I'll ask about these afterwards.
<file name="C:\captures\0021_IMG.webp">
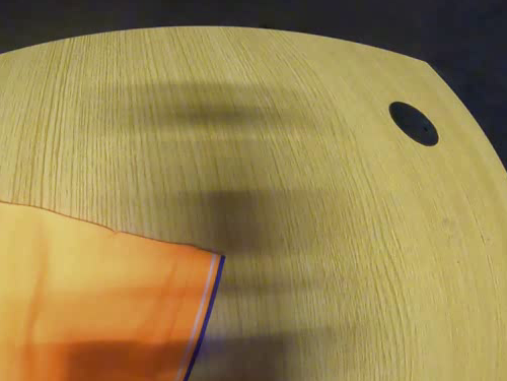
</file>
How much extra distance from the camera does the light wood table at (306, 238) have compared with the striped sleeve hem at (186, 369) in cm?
5.1 centimetres.
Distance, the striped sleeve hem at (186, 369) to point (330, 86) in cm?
26.2 centimetres.
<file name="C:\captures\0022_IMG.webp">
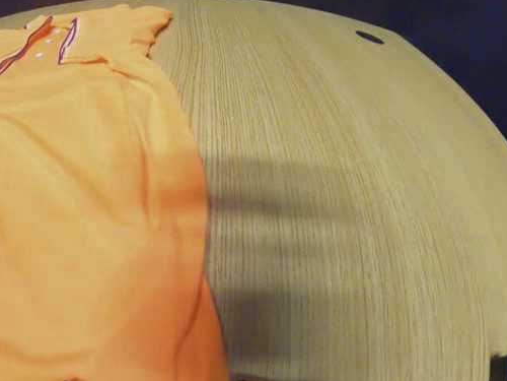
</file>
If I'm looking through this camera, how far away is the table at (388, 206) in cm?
21.7 centimetres.
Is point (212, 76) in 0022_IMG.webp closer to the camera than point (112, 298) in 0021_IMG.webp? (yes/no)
No.
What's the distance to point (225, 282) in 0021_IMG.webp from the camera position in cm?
16.0 centimetres.
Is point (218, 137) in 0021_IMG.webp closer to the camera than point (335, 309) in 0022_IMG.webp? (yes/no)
No.
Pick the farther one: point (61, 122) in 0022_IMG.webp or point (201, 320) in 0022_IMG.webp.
Point (61, 122) in 0022_IMG.webp.
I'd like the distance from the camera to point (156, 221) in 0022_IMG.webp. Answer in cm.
16.6 centimetres.
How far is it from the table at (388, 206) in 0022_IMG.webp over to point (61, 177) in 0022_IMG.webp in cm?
21.6 centimetres.
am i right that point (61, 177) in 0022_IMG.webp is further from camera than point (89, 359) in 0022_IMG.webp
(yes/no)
Yes.
